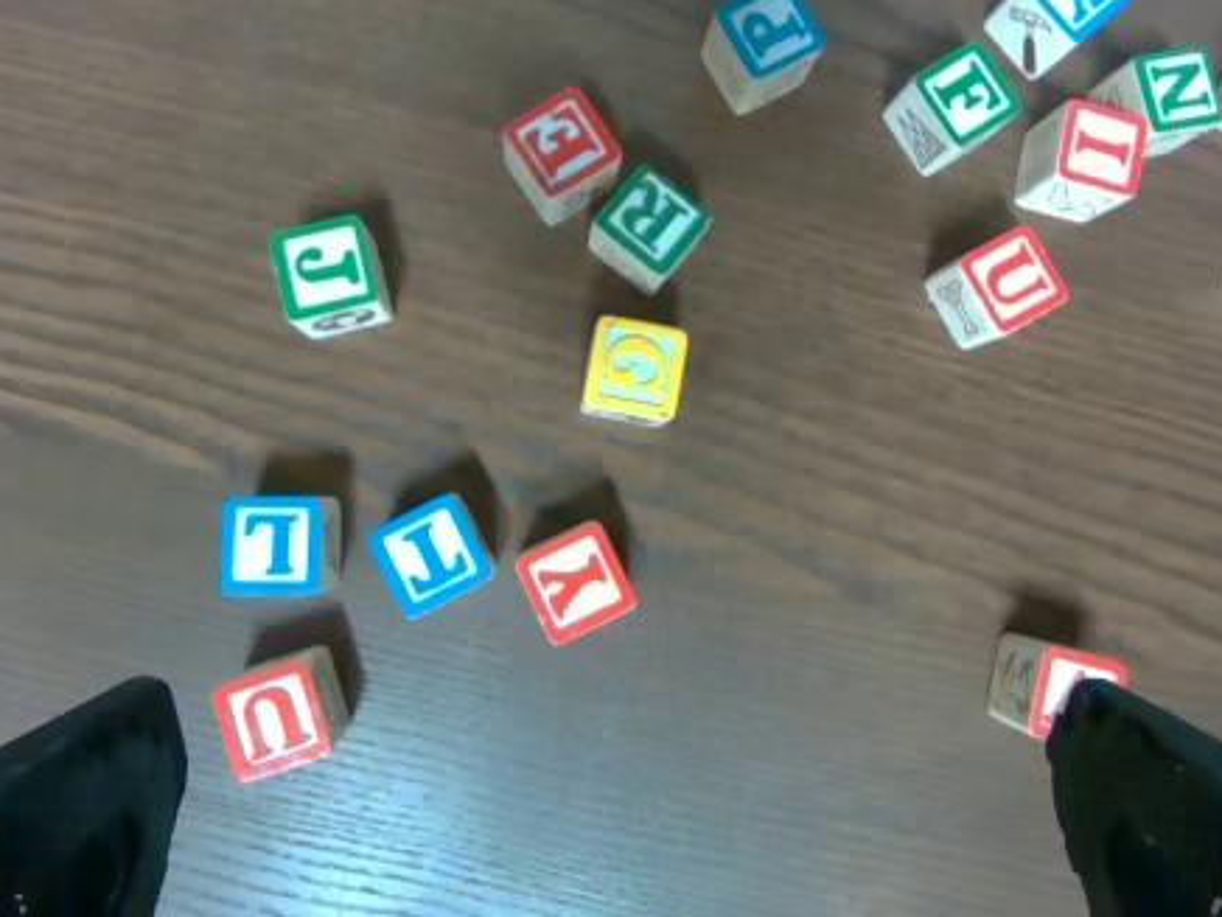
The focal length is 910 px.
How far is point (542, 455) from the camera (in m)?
0.319
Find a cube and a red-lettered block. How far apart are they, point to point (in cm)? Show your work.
Cube: pixel (954, 105), depth ≈ 31.1 cm
Red-lettered block: pixel (575, 579), depth ≈ 28.6 cm
Gap across the image ≈ 20.3 cm
Depth gap = 31.1 − 28.6 = 2.5 cm
Distance = √(gap across the image² + depth gap²) = √(20.3² + 2.5²) = 20.5 cm
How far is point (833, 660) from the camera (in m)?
0.321
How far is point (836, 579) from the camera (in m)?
0.323
